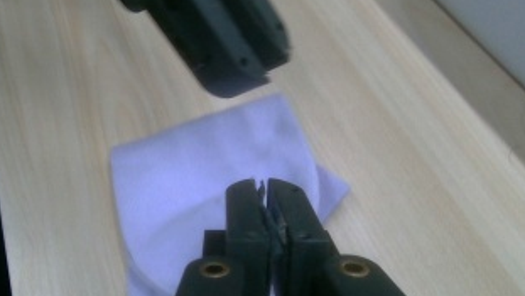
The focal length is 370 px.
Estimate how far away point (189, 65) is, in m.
0.12
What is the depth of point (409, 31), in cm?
20.7
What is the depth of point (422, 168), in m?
0.17
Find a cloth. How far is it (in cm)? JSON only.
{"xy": [176, 168], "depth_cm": 17.0}
